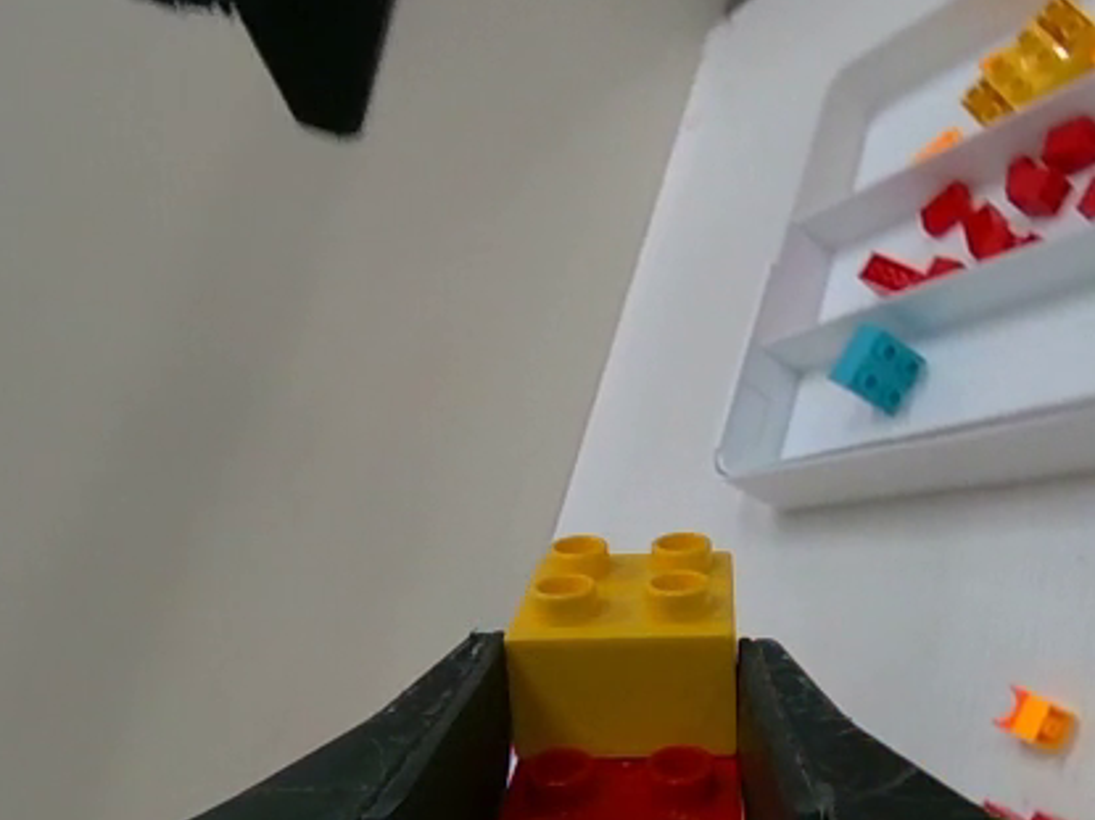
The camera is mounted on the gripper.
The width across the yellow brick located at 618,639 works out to 0.030 m.
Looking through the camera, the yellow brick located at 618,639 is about 0.137 m away.
